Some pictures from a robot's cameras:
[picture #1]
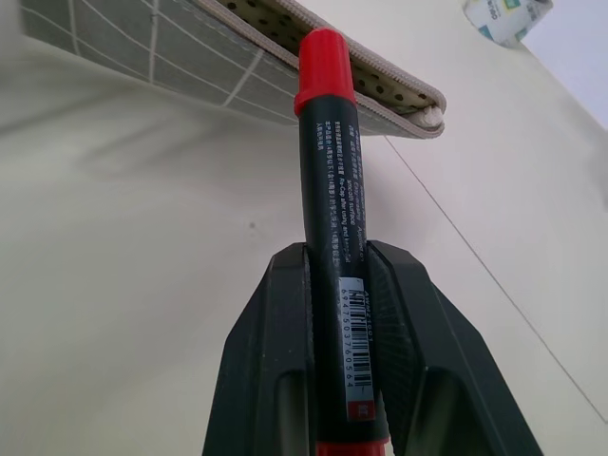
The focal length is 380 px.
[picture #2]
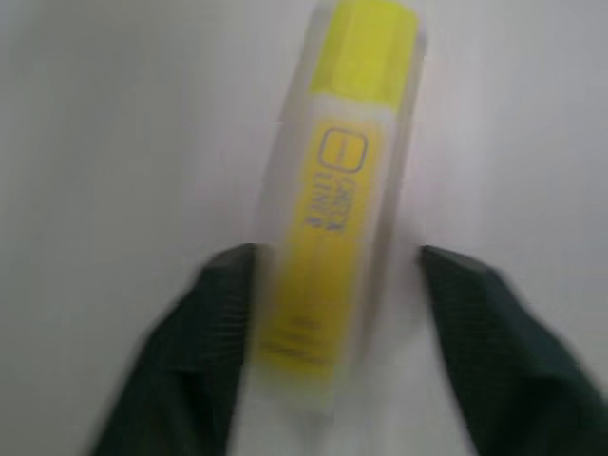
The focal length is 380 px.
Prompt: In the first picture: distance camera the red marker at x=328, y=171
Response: about 9.2 cm

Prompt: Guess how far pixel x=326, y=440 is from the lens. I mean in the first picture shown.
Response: about 7.2 cm

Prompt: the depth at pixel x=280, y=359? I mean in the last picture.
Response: about 8.7 cm

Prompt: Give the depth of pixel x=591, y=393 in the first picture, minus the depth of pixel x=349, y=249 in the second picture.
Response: 15.2 cm

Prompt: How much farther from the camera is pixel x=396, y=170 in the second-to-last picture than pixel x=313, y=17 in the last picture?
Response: 16.0 cm

